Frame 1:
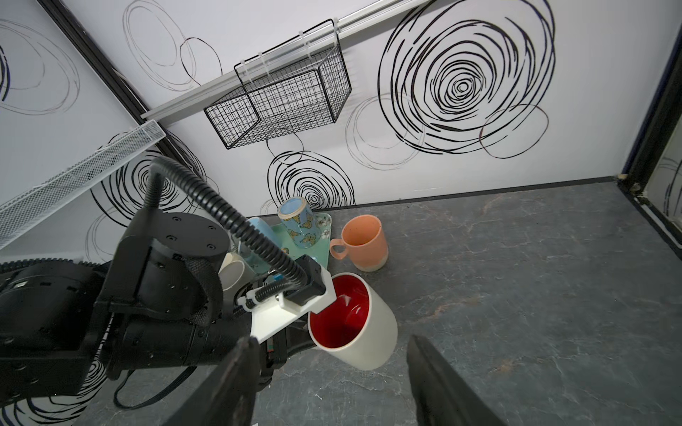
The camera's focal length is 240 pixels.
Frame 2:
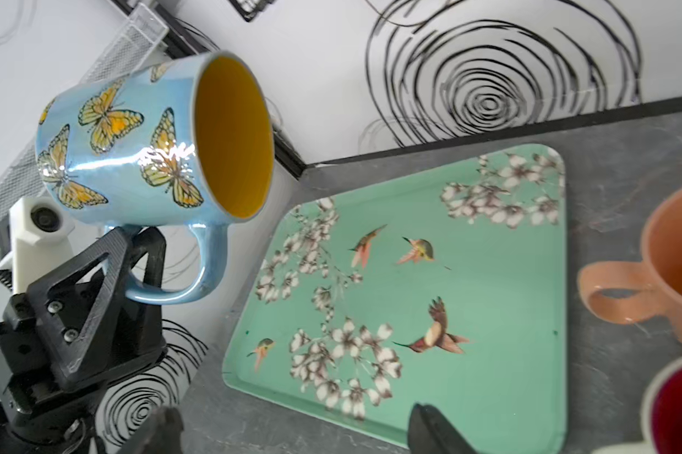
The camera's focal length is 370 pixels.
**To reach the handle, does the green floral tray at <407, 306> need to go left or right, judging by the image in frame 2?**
Right.

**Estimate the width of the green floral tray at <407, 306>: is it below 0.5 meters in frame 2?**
Yes.

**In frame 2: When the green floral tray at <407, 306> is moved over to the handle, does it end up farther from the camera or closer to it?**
Closer.

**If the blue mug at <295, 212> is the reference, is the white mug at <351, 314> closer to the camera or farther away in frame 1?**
Closer.

